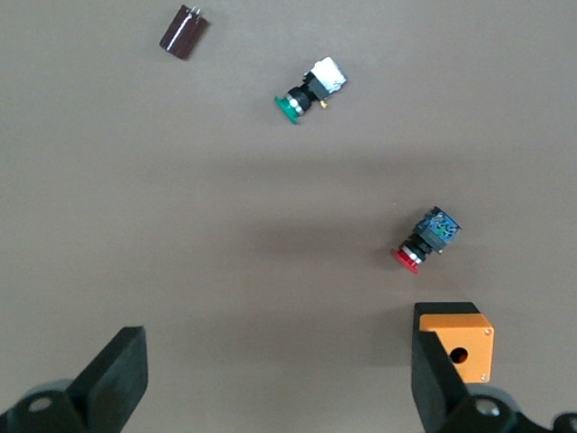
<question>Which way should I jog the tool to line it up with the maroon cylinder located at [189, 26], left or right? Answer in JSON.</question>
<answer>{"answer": "left"}</answer>
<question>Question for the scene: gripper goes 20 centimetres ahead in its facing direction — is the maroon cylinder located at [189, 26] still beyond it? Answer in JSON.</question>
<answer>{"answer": true}</answer>
